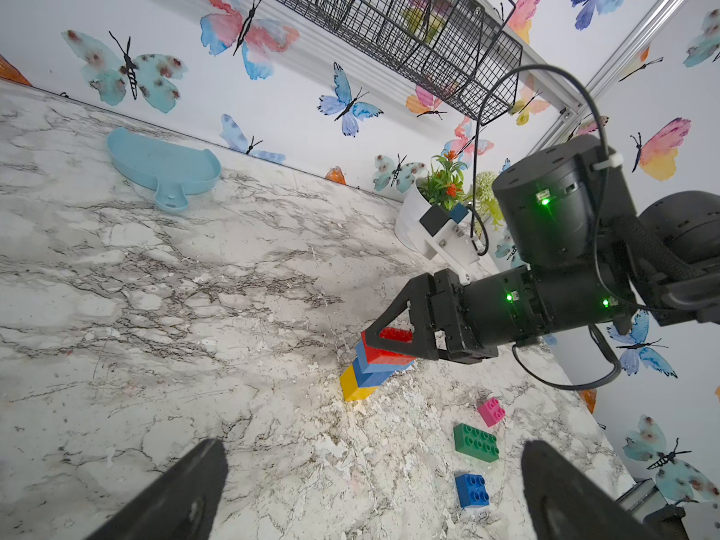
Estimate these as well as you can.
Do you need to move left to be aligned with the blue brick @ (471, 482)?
No.
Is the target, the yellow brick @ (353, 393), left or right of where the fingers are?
left
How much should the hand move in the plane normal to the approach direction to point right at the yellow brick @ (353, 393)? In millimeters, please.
left by 20, down by 196
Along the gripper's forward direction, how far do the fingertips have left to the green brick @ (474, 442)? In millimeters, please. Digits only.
225
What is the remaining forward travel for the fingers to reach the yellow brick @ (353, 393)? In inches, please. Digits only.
8.3
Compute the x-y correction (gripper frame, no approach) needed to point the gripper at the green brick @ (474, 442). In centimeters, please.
right by 14.7, down by 30.0
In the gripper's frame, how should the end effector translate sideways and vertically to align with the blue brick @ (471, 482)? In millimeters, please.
right by 128, down by 301
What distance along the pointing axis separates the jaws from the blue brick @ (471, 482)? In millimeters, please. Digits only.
173
